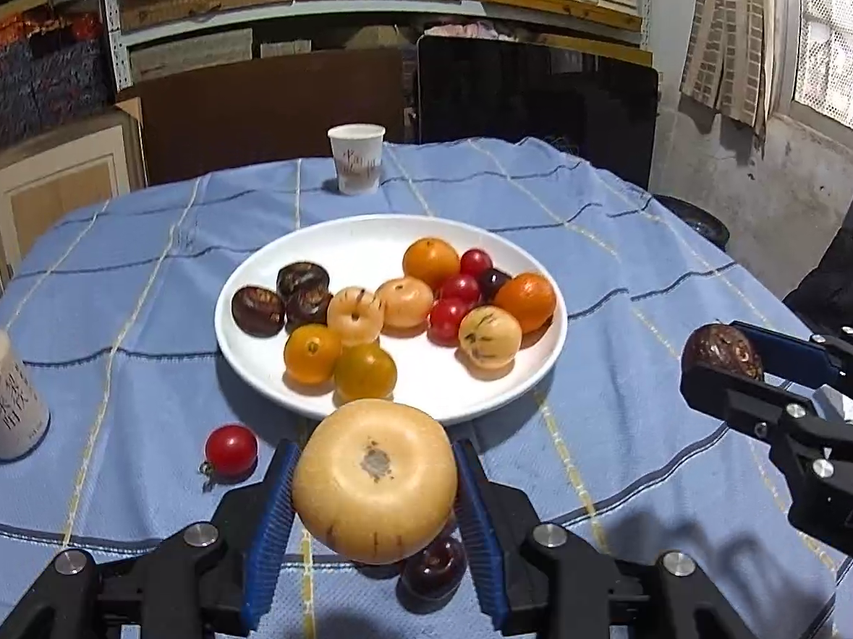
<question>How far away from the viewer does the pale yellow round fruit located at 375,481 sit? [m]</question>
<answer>0.100 metres.</answer>
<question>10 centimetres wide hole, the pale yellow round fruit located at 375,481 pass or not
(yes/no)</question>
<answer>Yes.</answer>
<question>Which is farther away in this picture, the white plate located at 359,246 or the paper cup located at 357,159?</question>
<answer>The paper cup.</answer>
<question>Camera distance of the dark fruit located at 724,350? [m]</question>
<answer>0.128 metres.</answer>
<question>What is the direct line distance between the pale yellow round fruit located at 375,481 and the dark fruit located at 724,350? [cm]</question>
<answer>13.7 centimetres.</answer>
